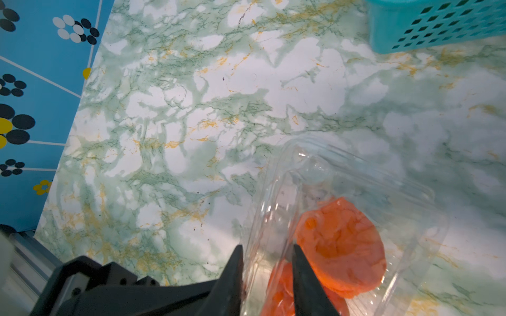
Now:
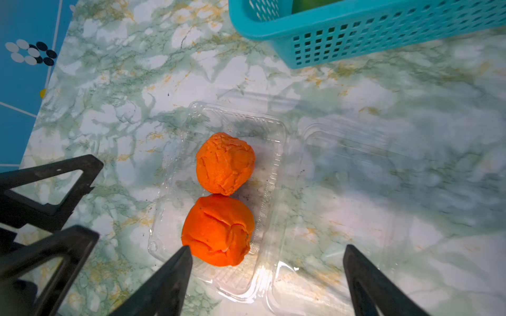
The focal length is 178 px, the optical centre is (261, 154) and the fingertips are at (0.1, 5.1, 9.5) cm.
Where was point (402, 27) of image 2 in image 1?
out of view
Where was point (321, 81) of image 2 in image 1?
[416, 70]
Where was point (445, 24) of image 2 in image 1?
out of view
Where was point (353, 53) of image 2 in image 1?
[471, 35]
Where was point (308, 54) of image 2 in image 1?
[417, 35]
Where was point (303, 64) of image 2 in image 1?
[399, 49]
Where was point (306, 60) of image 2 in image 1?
[407, 43]
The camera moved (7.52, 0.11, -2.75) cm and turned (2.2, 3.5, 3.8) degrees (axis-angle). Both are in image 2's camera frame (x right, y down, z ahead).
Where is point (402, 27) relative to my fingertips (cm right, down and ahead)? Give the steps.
Same point in image 1: out of view, so can't triangulate
Depth by eye: about 17.1 cm
Right of the camera: about 13.6 cm
Down from the camera: about -11.5 cm
Offset = (right, down, depth) - fingertips = (13.6, -11.5, 17.1) - (0.1, 5.1, 9.5) = (13.5, -16.6, 7.6) cm
Between the fingers? no
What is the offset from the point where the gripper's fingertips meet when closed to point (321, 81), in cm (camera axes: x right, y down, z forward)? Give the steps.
Same point in image 1: (416, 70)
Lens distortion: small
Without the rotation = (416, 70) rotated by (-2.2, -3.5, -3.8) degrees = (390, 73)
Shift in x = 390 - 321 = 69 px
Pixels from centre = 390 - 261 = 129 px
Depth = (focal length * move right - pixels from centre * move ahead) / shift = (178 * 7.52 - 129 * (-2.75)) / 69 = (1338.56 - (-354.75)) / 69 = 1693.31 / 69 = 24.5 cm
Right of the camera: about 8.2 cm
Down from the camera: about -9.4 cm
Offset = (right, down, depth) - fingertips = (8.2, -9.4, 24.5) - (0.1, 5.1, 9.5) = (8.1, -14.5, 15.0) cm
Between the fingers? no
